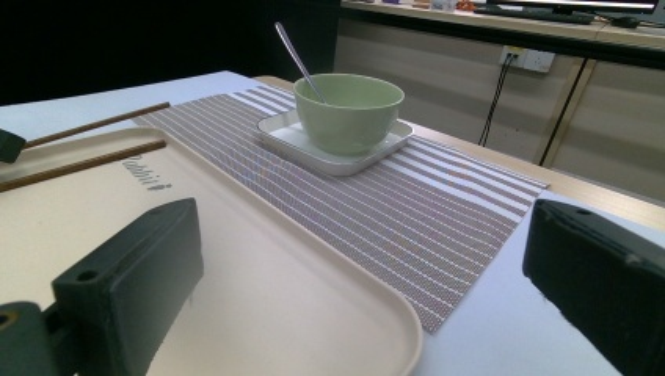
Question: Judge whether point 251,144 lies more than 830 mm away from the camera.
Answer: no

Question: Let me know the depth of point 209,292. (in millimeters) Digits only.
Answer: 209

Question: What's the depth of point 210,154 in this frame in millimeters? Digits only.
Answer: 366

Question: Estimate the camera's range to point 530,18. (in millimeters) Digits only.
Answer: 1272

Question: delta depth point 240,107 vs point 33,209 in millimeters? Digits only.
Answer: 229

